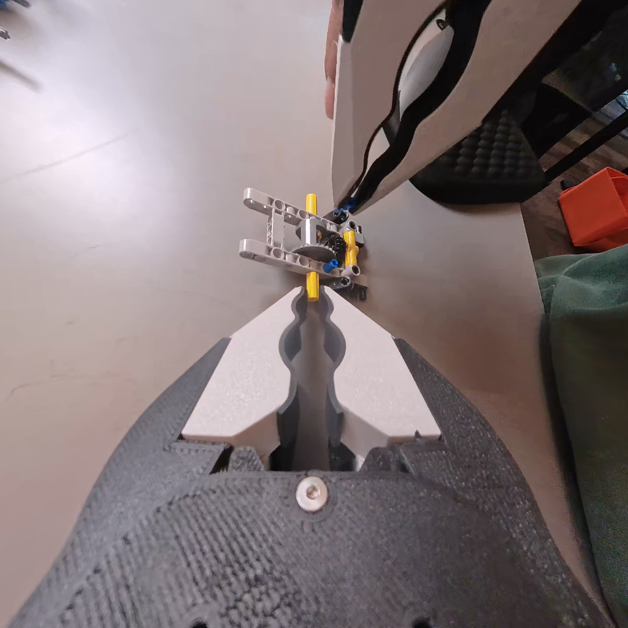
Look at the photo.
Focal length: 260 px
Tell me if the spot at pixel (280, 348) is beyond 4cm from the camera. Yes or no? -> Yes.
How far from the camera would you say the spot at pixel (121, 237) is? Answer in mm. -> ~144mm.
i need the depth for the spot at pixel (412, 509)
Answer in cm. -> ~4.8cm.
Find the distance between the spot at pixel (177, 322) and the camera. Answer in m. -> ~0.139m.
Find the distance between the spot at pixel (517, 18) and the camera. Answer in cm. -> ~8.1cm.
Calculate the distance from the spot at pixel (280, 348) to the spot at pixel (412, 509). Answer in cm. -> ~5.7cm.
